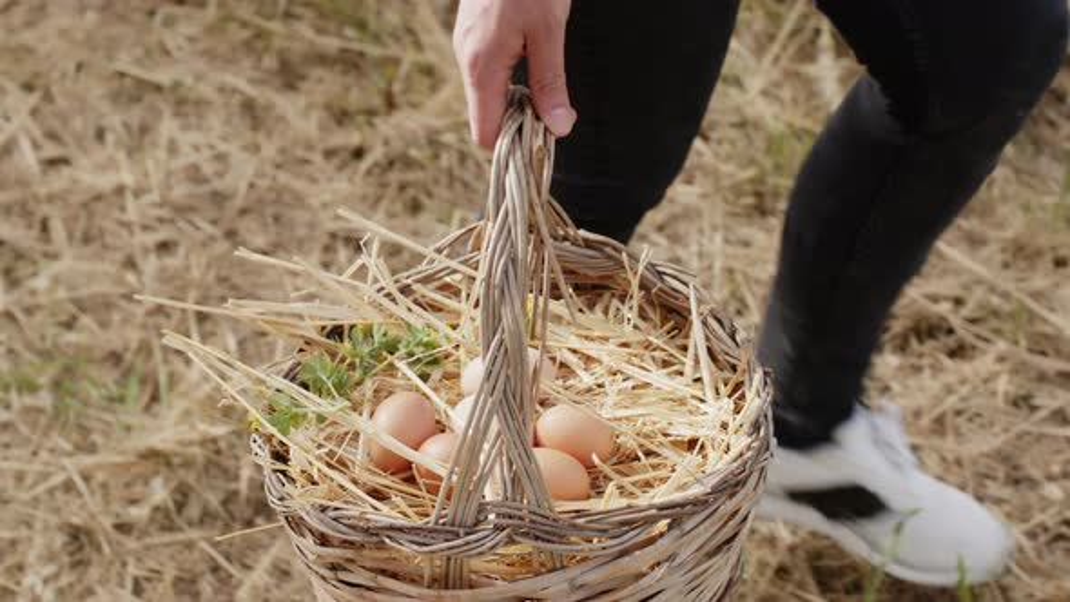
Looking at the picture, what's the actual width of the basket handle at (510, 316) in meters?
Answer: approx. 0.04m
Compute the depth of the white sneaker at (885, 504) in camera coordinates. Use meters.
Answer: approx. 1.70m
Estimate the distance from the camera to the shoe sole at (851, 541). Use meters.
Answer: approx. 1.72m
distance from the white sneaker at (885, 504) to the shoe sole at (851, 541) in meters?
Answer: approx. 0.05m
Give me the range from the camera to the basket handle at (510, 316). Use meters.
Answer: approx. 1.23m
